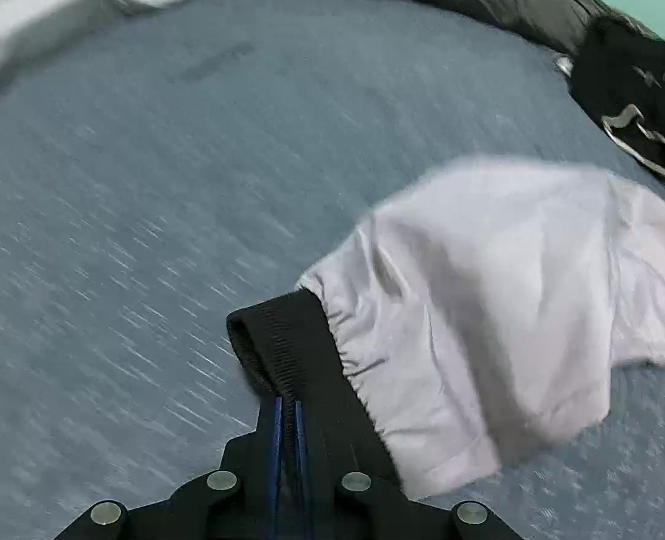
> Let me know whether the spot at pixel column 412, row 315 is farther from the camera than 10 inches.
no
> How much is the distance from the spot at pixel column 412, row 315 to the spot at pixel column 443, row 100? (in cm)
Somewhere around 30.9 centimetres.
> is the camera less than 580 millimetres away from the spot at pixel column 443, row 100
yes
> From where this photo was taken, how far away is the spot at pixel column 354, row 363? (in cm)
14.8 centimetres.
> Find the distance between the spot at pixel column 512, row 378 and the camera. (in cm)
13.3 centimetres.
